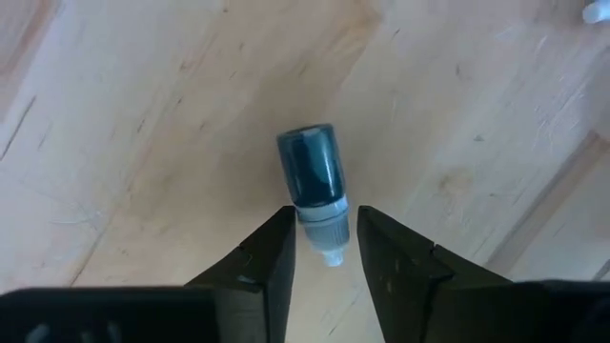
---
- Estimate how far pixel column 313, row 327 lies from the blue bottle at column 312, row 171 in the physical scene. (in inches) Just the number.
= 2.7
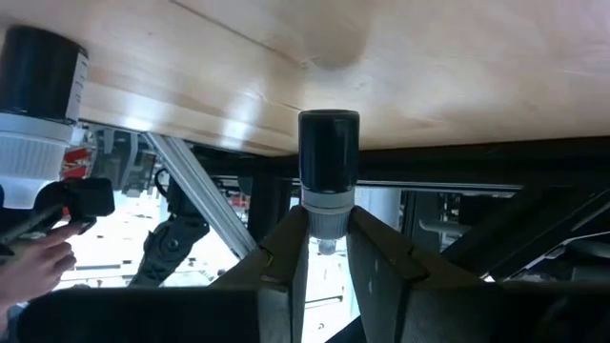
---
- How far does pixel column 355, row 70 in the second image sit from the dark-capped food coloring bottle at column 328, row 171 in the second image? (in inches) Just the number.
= 1.2
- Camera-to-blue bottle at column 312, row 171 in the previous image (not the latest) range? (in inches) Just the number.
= 3.8
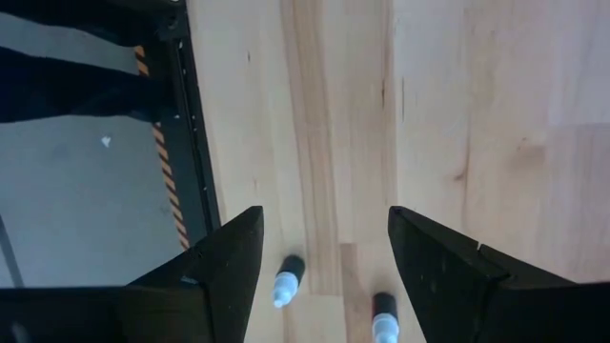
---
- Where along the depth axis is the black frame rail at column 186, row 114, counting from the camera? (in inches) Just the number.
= 9.4
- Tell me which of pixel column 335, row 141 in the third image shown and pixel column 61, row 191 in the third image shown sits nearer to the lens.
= pixel column 335, row 141 in the third image shown
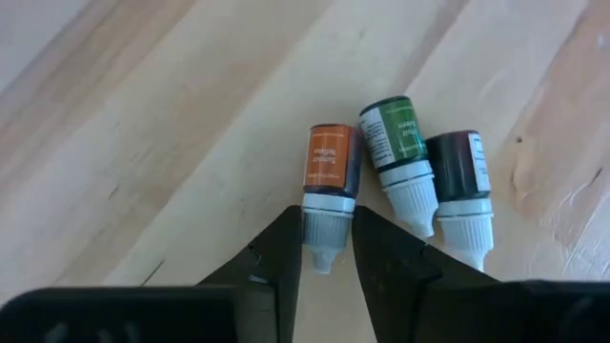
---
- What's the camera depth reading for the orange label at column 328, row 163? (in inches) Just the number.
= 3.8
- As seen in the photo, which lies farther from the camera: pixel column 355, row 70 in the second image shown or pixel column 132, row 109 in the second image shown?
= pixel column 132, row 109 in the second image shown
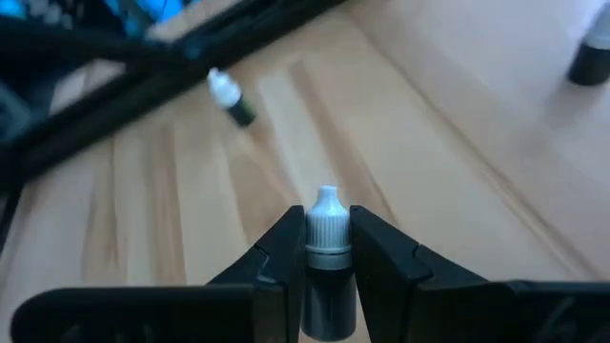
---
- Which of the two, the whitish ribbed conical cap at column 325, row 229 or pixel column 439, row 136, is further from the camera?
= pixel column 439, row 136
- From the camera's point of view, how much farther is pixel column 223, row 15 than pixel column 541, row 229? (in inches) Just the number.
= 7.0
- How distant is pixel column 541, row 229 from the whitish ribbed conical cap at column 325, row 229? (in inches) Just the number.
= 4.3
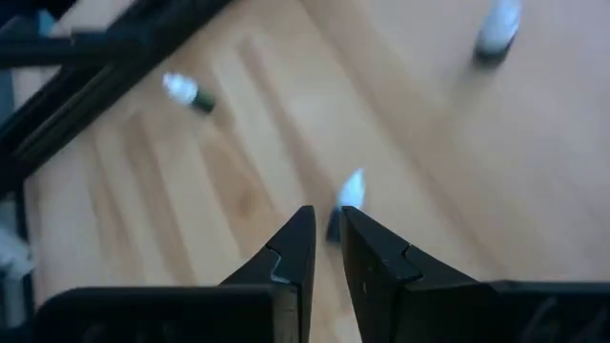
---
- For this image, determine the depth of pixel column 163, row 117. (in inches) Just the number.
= 11.8
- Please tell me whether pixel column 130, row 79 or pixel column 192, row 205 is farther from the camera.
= pixel column 130, row 79
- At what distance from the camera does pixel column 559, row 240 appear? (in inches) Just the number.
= 6.3
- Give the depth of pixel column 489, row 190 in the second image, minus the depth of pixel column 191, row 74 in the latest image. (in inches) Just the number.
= -5.2
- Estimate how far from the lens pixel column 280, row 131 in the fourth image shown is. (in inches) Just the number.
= 4.6
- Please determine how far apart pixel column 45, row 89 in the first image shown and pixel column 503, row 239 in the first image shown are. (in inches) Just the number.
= 6.9
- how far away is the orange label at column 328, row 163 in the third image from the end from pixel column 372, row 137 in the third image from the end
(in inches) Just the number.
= 0.8
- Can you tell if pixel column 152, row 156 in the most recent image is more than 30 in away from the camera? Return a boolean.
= False
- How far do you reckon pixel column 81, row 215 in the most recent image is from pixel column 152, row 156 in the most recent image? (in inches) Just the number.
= 4.2
